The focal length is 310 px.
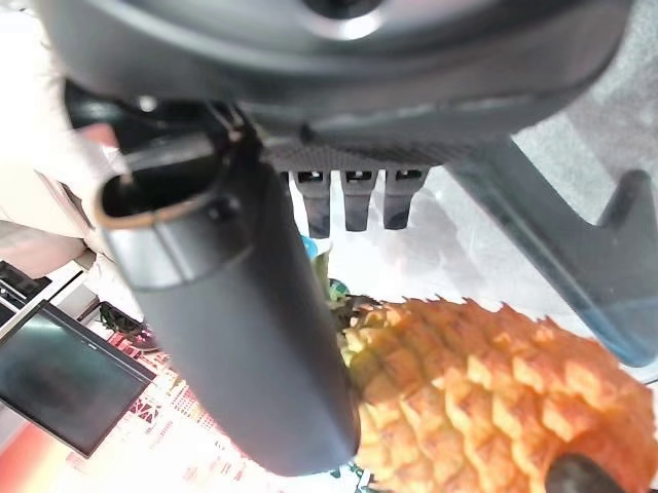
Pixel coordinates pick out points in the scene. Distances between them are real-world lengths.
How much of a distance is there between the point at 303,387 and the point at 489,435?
84 mm

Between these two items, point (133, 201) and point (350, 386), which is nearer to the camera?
point (133, 201)

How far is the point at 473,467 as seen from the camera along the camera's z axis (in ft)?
0.37

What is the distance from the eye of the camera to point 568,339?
0.13 metres

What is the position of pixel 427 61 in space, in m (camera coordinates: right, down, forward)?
(0.014, -0.027, 0.044)

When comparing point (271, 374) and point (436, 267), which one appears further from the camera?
point (436, 267)

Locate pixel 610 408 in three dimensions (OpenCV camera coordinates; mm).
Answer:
(101, 54, 108)

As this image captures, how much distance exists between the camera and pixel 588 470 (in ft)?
0.33

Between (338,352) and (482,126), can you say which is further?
(338,352)

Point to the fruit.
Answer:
[484,390]

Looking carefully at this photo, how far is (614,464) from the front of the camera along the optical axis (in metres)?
0.10

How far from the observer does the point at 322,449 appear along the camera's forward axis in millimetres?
91

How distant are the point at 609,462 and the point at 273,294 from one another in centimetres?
12.5

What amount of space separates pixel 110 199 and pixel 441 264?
0.44 meters

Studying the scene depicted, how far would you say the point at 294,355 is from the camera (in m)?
0.07

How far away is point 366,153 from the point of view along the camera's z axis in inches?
2.78

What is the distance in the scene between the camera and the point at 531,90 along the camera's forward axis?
4.9 cm

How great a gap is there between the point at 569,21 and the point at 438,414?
0.12 m
